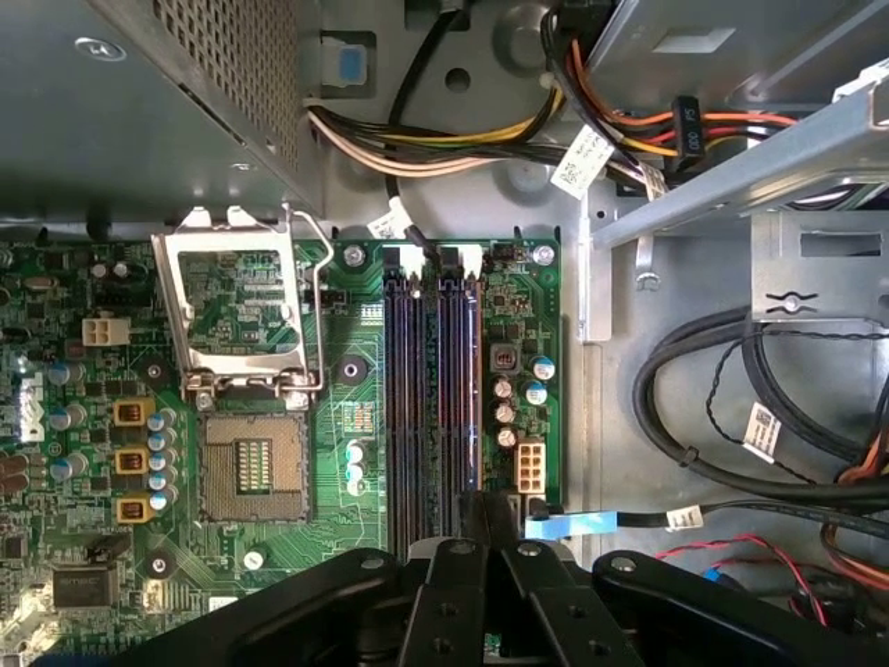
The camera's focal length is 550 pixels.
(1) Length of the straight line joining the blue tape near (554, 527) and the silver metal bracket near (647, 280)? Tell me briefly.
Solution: Around 9.2 cm.
